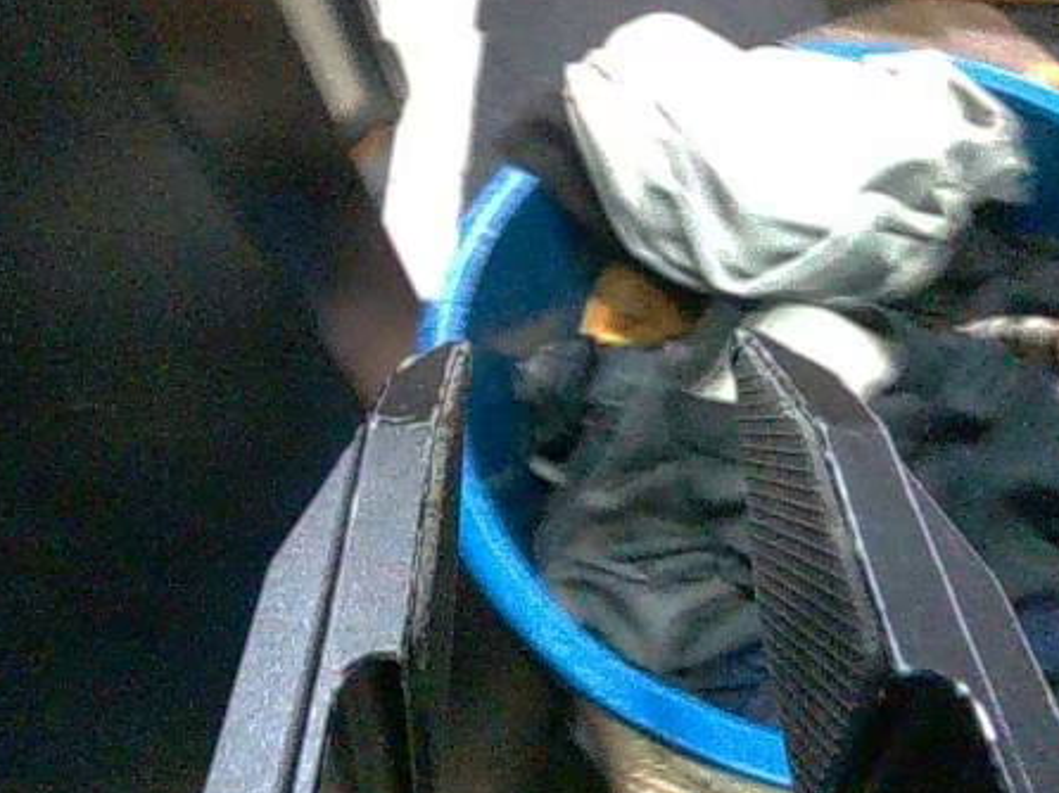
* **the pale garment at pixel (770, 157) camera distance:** 379 millimeters
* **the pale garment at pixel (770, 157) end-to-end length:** 195 millimeters
